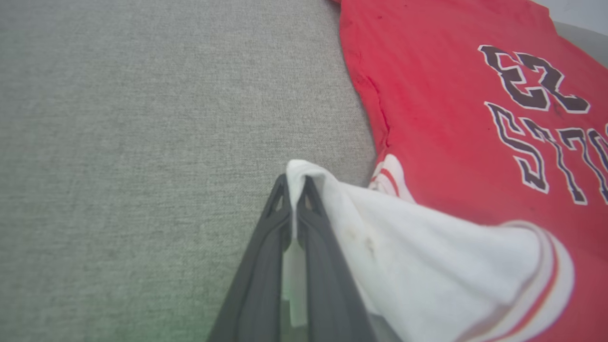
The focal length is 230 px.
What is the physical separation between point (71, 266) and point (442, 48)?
0.282 meters

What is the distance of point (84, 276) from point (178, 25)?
17.0 cm

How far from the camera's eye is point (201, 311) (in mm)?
88

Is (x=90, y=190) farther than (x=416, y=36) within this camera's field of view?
No

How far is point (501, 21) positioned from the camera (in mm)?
259

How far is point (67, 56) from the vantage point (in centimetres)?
14.0

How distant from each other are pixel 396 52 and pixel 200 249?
0.193 meters

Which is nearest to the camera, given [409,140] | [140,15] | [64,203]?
[64,203]

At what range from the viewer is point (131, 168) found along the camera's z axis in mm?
110

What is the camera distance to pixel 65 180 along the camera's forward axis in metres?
0.102

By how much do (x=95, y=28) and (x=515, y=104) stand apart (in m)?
0.323

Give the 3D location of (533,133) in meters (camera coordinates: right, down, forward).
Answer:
(0.169, -0.021, 0.163)

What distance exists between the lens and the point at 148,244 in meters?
0.096

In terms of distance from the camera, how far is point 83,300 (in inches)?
3.28

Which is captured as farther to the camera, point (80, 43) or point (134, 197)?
point (80, 43)

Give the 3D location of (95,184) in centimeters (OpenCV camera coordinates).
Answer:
(-9.6, 1.0, 10.4)

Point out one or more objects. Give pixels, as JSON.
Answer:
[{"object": "white sleeve", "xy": [427, 275]}]

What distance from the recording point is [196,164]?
0.379 ft
